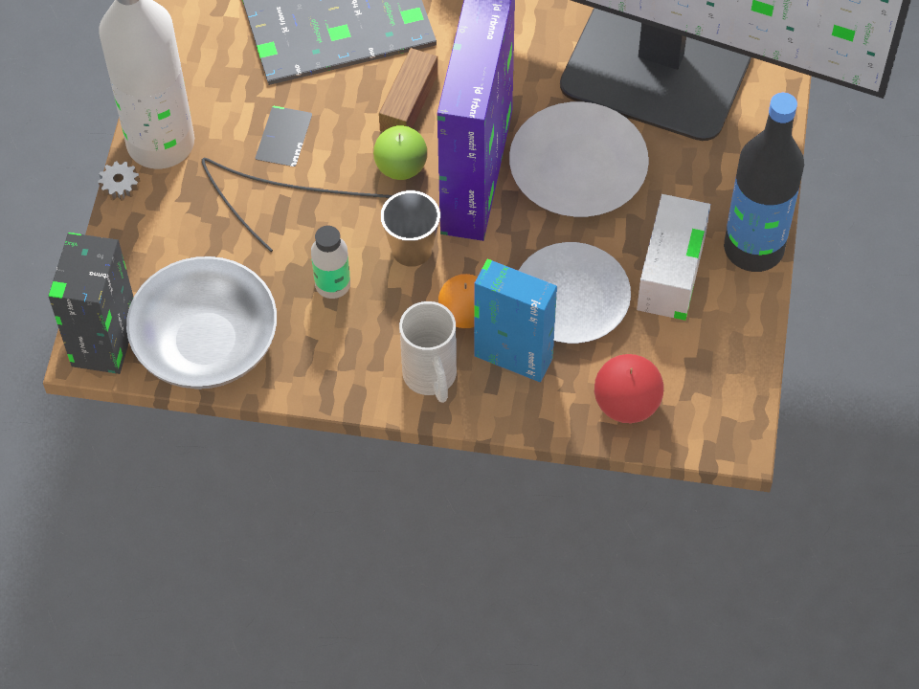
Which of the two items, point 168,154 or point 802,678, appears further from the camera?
point 802,678

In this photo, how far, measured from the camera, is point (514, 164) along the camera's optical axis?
2.76 m

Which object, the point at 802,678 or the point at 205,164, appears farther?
the point at 802,678

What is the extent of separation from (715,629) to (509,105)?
102.8cm

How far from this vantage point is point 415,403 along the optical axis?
2.62 m

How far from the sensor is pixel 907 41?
13.012 feet

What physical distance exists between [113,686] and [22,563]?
262mm

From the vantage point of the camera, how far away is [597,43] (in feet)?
9.42

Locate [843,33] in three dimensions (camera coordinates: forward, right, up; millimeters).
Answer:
(2644, 464, 377)

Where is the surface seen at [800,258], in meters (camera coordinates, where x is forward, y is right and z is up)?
(3.738, 0.583, 0.146)

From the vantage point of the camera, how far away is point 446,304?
263.0 cm

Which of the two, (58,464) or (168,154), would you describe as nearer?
(168,154)

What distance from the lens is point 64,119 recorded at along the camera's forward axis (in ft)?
12.78

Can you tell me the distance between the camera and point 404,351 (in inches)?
100.88

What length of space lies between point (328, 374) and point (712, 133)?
1.943 ft

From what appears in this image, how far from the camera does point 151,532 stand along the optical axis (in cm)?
349.3

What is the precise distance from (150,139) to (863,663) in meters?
1.41
